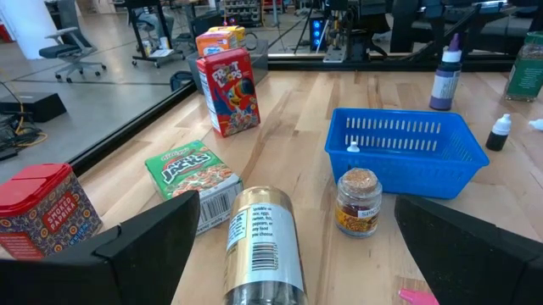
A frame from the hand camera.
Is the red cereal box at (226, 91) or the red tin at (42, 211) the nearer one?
The red tin
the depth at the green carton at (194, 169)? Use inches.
13.9 inches
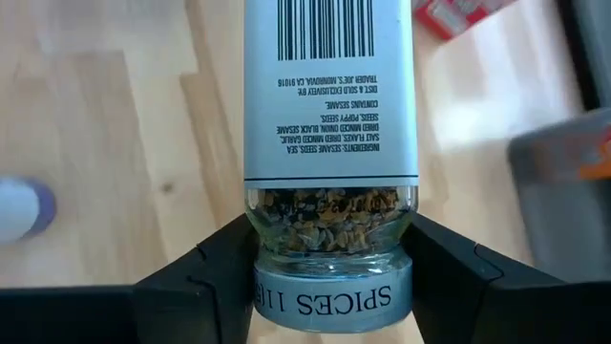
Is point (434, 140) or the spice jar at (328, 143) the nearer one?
The spice jar at (328, 143)
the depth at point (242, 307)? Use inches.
3.1 inches
